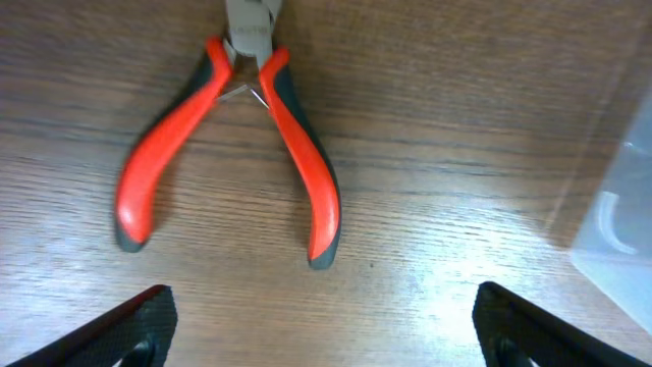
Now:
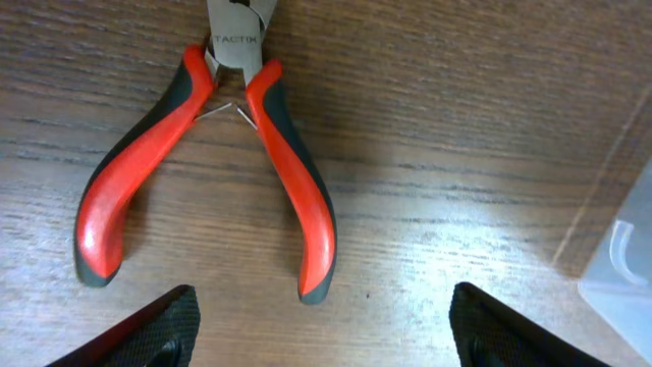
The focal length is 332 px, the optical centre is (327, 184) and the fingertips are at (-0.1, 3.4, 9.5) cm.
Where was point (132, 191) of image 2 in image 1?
[160, 169]
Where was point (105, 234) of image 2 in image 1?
[137, 209]
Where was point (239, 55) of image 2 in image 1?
[253, 45]
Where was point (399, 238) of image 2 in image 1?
[399, 209]
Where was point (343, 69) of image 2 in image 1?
[343, 55]
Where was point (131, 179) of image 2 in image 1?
[159, 158]
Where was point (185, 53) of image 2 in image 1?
[207, 44]
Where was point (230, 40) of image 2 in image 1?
[245, 32]
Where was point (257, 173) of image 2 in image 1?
[270, 150]
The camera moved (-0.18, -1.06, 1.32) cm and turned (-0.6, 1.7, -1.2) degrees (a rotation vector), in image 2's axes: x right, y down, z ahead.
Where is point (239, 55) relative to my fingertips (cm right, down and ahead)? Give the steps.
Match in image 1: (253, 45)
Lens distortion: small
With the camera's turn undone = (253, 45) rotated by (0.6, -1.7, 1.2) degrees = (245, 38)
Parallax in y = 38 - 55 = -17 px
Pixels from centre = 38 - 184 = -146 px
Depth = (focal length * move down - pixels from centre * move ahead) / parallax = (332 * (-1.06) - (-146) * 1.32) / (-17) = (-351.92 - (-192.72)) / (-17) = -159.2 / (-17) = 9.4 cm
Right of the camera = (x - centre x) * depth / focal length = (239 - 327) * 9.4 / 332 = -2.5 cm
Down from the camera = (y - centre y) * depth / focal length = (55 - 184) * 9.4 / 332 = -3.7 cm
From the fingertips = (right, down, depth) - fingertips = (-2.5, -3.7, 9.4) - (-0.1, 3.4, 9.5) = (-2.4, -7.1, -0.1) cm
Between the fingers? no
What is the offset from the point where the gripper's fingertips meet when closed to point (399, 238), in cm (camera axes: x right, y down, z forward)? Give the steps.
Match in image 1: (399, 209)
Lens distortion: small
With the camera's turn undone = (399, 209) rotated by (0.6, -1.7, 1.2) degrees = (388, 207)
Parallax in y = 207 - 238 = -31 px
Pixels from centre = 207 - 184 = 23 px
Depth = (focal length * move down - pixels from centre * move ahead) / parallax = (332 * (-1.06) - 23 * 1.32) / (-31) = (-351.92 - 30.36) / (-31) = -382.28 / (-31) = 12.3 cm
Right of the camera = (x - centre x) * depth / focal length = (399 - 327) * 12.3 / 332 = 2.7 cm
Down from the camera = (y - centre y) * depth / focal length = (238 - 184) * 12.3 / 332 = 2.0 cm
From the fingertips = (right, down, depth) - fingertips = (2.7, 2.0, 12.3) - (-0.1, 3.4, 9.5) = (2.8, -1.4, 2.8) cm
Between the fingers? no
